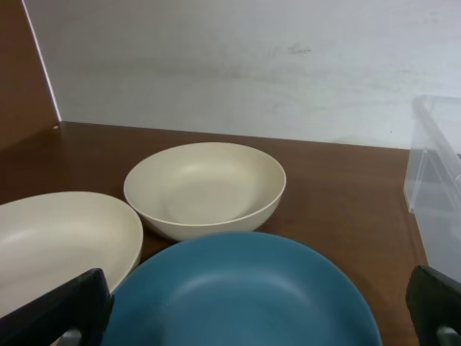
- By how much should the gripper move forward to bring its tips level with the white bowl at (205, 188) in cm?
= 33
- From the fingertips, how would one move along the gripper's axes to arrive at the blue bowl at (236, 288) in cm?
= left 2; down 15; forward 14
- left or right to line up w/ the white bowl at (205, 188)?
= left
